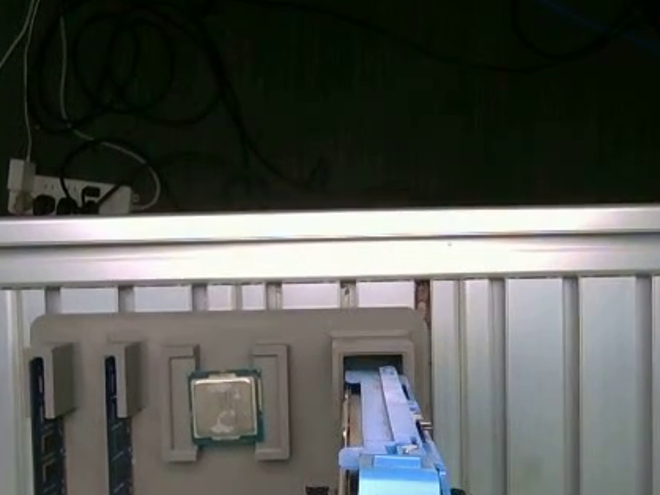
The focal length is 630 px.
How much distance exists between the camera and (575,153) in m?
1.15

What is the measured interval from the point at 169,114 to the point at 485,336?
3.197 ft

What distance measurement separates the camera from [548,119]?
1.15 m

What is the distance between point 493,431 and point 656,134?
1025 mm

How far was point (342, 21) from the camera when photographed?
3.819ft

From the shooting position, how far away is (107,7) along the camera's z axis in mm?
1185

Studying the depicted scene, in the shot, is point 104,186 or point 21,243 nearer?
point 21,243

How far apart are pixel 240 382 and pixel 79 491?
105 millimetres

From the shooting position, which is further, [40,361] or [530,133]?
[530,133]

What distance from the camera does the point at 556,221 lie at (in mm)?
327

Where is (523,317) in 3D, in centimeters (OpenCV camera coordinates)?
(10.4, 3.7, 32.7)

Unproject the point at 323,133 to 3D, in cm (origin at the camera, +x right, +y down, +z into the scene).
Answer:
(-1.0, -21.0, 116.3)

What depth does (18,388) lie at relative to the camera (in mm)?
337

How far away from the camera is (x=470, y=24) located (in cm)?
115.8

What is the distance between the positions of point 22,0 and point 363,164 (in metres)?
0.70

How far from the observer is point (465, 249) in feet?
1.08

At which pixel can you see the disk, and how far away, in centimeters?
[385, 399], 20.1 centimeters

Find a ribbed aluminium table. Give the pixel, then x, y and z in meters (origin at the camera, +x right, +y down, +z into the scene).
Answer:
(641, 410), at (0.168, 0.088, 0.323)

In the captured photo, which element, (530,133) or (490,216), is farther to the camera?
(530,133)

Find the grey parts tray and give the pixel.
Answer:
(303, 338)
